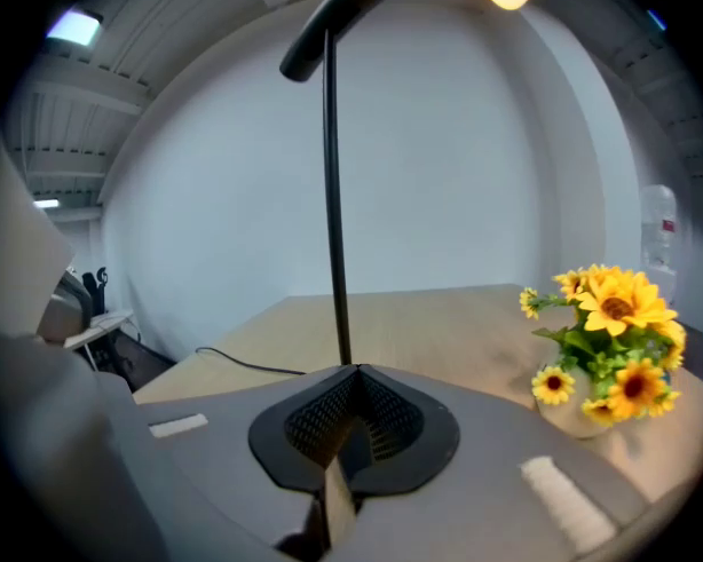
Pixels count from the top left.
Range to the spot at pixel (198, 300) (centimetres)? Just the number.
84.9

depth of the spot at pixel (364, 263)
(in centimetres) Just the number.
64.2

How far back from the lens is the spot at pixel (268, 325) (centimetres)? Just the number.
44.5

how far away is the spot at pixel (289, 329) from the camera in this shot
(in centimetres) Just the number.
41.7

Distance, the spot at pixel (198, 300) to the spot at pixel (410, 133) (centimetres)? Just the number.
136.5

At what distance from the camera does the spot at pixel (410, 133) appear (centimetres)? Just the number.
51.1

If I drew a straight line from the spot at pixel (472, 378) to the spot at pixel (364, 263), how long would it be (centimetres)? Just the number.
50.7

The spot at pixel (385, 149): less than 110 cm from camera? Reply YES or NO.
YES

